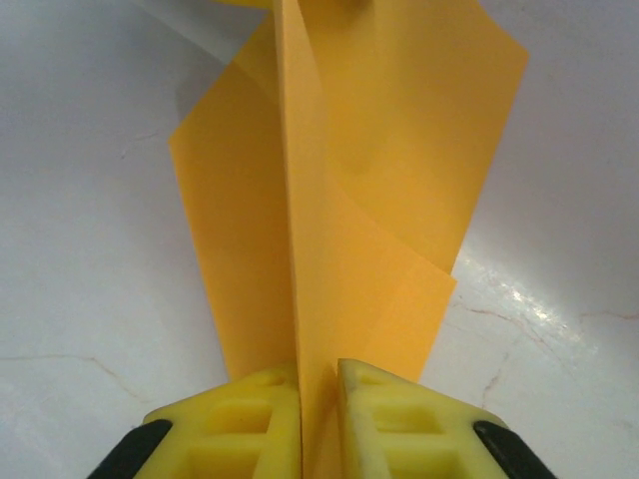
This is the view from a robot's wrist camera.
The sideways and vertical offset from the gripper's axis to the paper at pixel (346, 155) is 1 cm right and 4 cm up.
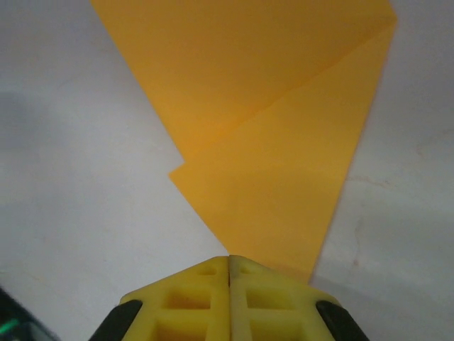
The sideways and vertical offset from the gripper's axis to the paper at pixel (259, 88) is 1 cm right and 5 cm up.
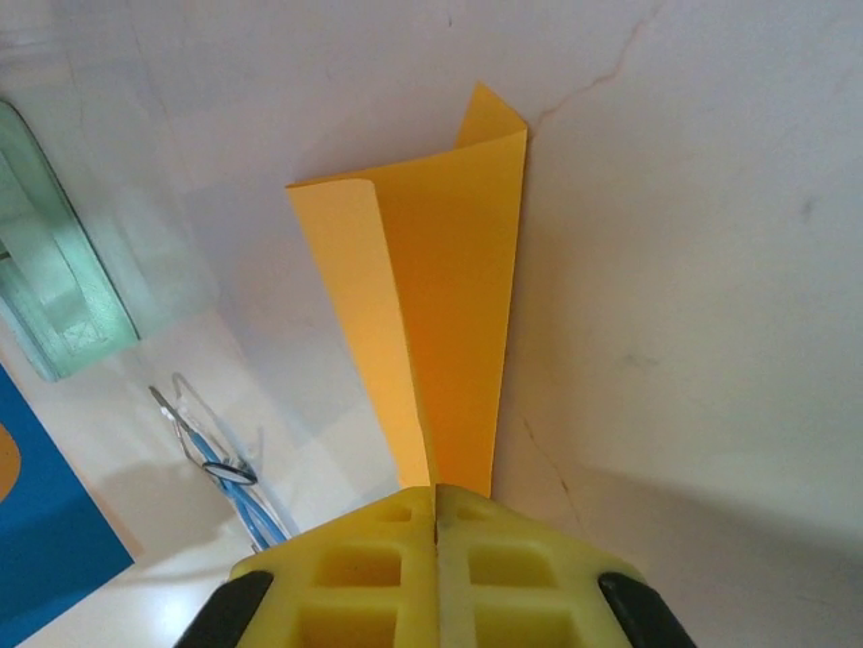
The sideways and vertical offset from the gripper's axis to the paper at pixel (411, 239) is 1 cm left and 4 cm up.
